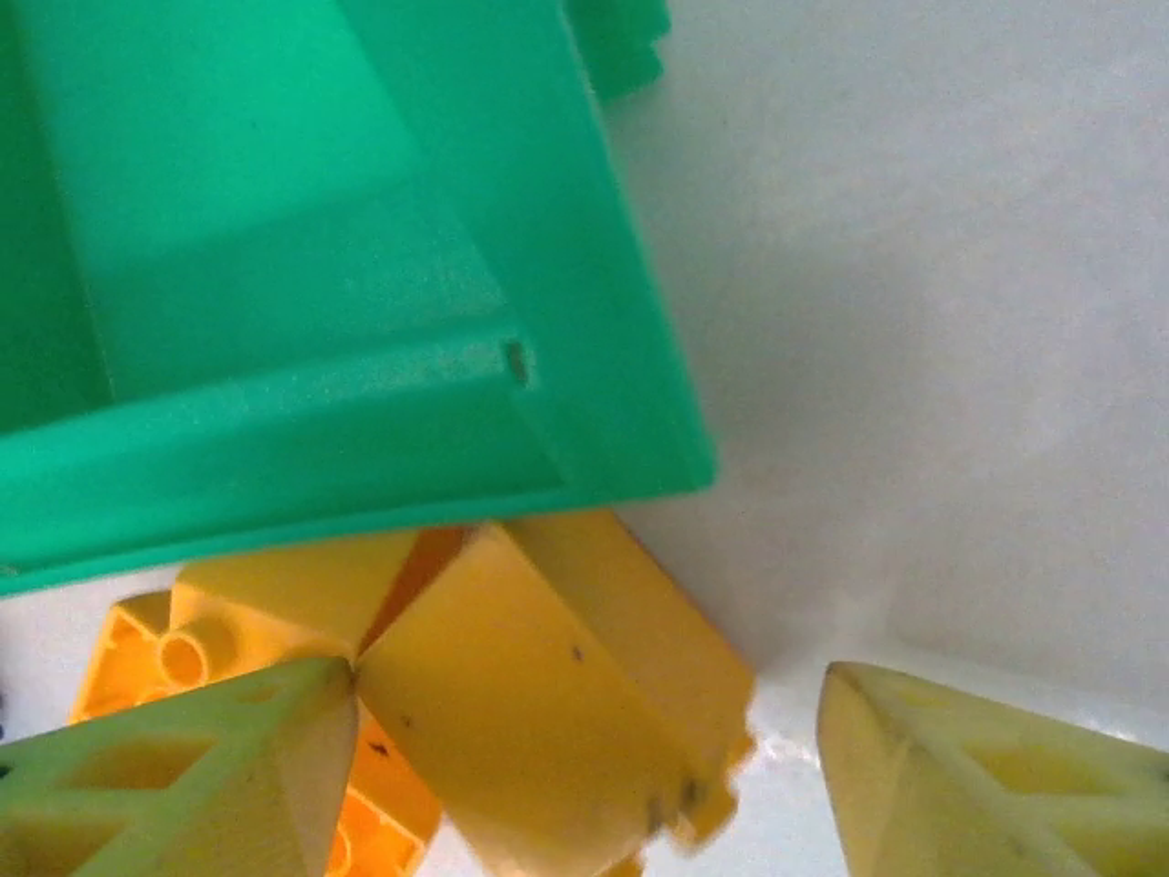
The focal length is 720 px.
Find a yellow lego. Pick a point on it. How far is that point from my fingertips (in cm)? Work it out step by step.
Where the fingertips would meet: pixel (591, 695), depth ≈ 9.4 cm
Yellow lego: pixel (558, 693), depth ≈ 8.5 cm
Ahead = object depth - fingertip depth = 8.5 - 9.4 = -0.9 cm
Right of the fingertips ≈ -0.4 cm
Down from the fingertips ≈ -0.3 cm
Straight-line distance = √(ahead² + right² + down²) = √((-0.9)² + (-0.4)² + (-0.3)²) = 1.0 cm
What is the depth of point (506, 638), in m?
0.09
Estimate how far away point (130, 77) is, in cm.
12.2
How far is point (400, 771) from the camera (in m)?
0.11
